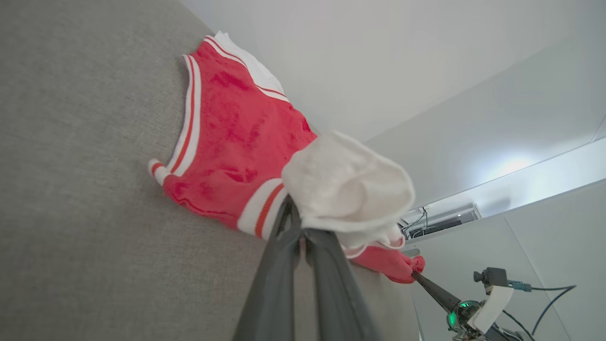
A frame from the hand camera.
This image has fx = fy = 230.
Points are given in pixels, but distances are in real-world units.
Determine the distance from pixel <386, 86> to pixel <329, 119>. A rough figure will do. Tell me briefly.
Looks like 0.20 m.
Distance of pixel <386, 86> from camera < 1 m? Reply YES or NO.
YES
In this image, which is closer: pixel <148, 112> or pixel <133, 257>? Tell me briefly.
It's pixel <133, 257>.
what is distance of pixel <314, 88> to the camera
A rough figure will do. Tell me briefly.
It's 0.66 m away.
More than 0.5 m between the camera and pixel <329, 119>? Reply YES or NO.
YES
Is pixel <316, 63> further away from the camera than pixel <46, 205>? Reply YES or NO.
YES
